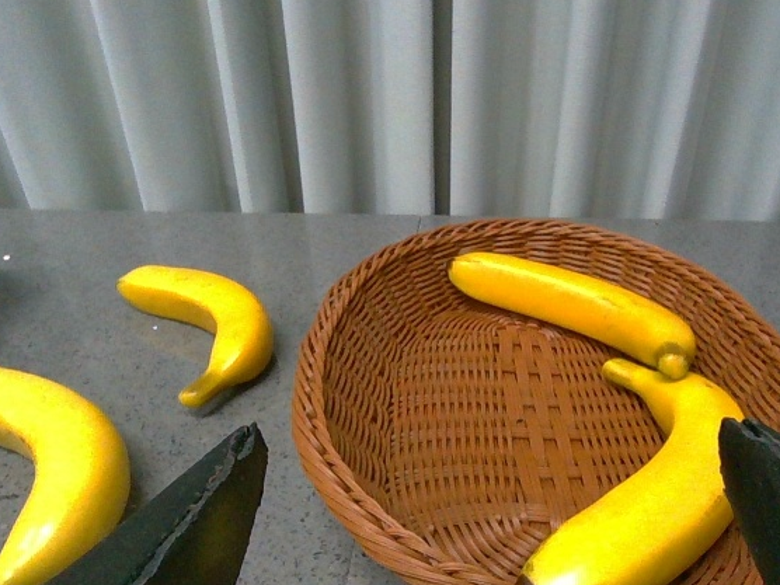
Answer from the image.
Input: Please indicate whether the banana at pixel (34,418) is to the left or right of the robot's gripper in the image.
(1) right (2) left
Output: (2) left
Input: In terms of the image's left and right, which way does the basket at pixel (459,422) go to reach the banana at pixel (34,418)?
(1) left (2) right
Output: (1) left
